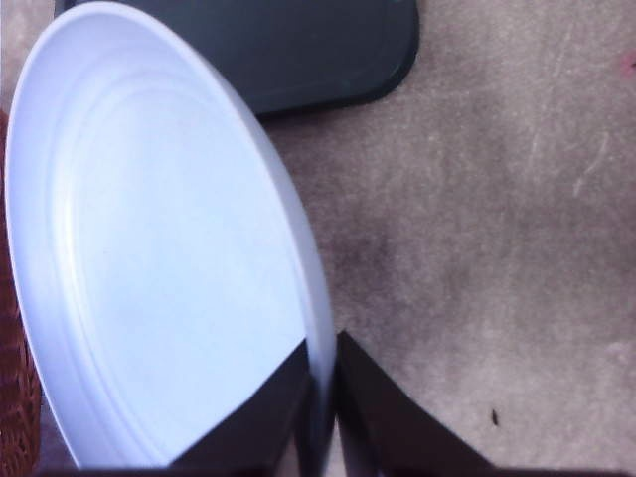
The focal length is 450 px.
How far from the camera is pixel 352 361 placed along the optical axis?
0.340 ft

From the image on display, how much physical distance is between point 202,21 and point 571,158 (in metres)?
0.204

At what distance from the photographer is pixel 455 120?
0.598 feet

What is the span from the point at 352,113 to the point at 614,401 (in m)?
0.150

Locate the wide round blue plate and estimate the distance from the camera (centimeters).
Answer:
[159,258], 17.6 centimeters

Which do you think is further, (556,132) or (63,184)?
(63,184)

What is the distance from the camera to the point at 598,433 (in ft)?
0.490

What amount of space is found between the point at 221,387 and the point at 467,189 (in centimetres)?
11.9

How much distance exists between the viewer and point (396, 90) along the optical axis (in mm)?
196

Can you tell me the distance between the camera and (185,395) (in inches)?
7.07

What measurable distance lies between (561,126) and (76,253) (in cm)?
21.4

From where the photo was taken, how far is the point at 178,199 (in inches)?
6.22

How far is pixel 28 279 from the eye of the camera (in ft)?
0.693

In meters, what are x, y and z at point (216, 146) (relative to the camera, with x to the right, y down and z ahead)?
(-0.033, -0.027, 0.134)

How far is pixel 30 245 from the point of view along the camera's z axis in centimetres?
21.0

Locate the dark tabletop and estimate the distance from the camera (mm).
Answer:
(496, 248), 170 mm

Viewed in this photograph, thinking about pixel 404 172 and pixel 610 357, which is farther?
pixel 404 172

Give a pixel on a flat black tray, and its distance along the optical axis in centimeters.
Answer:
(279, 50), 22.4 centimeters

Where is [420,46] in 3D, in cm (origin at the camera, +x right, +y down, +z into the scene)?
(4.0, -8.2, 19.2)

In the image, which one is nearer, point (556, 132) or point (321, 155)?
point (556, 132)
